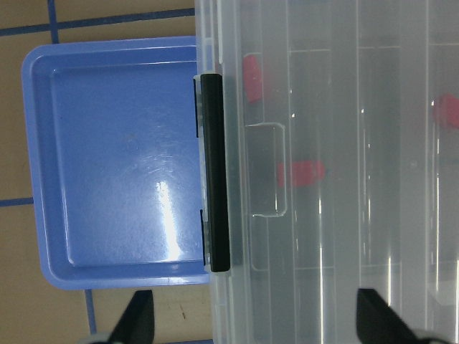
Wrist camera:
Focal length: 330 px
Camera-to-tray at (122, 157) range in cm? Format: JSON Answer: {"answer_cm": 46.8}
Camera-to-latch at (216, 171) range in cm? Format: JSON Answer: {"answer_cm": 29.7}
Q: lateral offset of the tray at (122, 157) from the end effector's fingertips. Use cm. Format: JSON Use signs: + is left. Answer: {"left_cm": 16.5}
